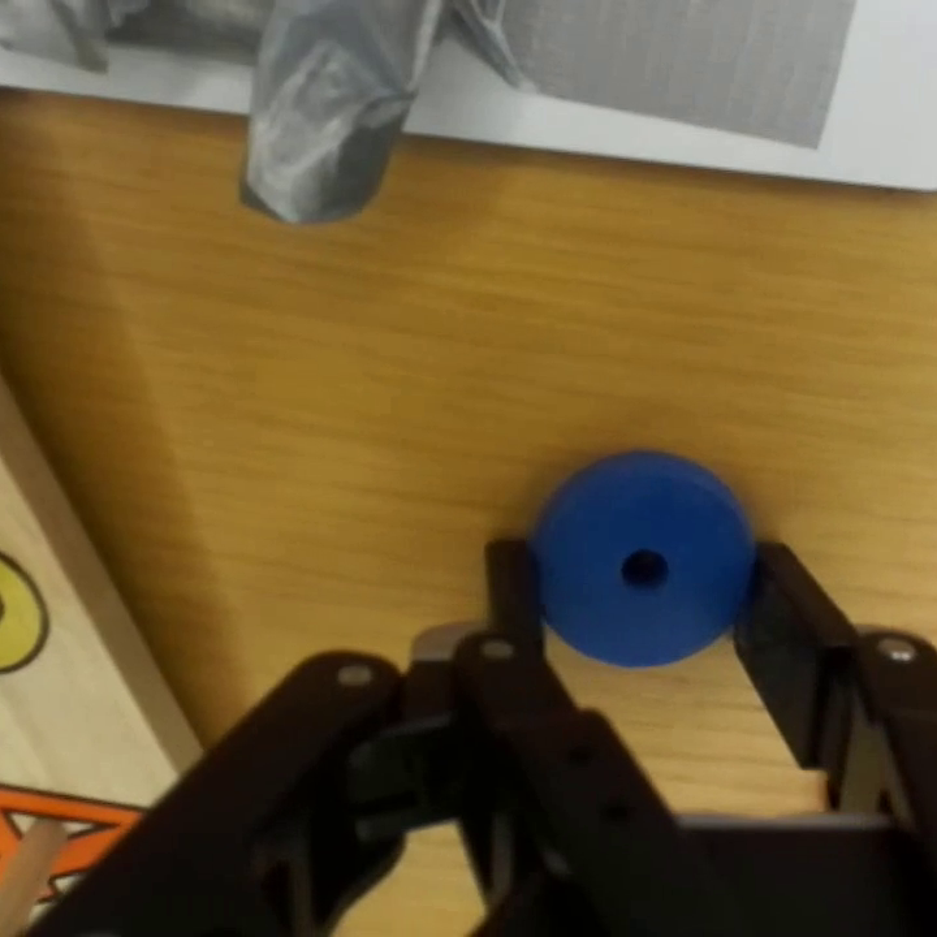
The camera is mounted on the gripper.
Input: camera to the blue disc near (646, 548) distance pls
Answer in m. Answer in JSON.
Output: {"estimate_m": 0.153}
Input: the blue disc near (646, 548) how wide
Answer in m. Answer in JSON.
Output: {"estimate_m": 0.035}
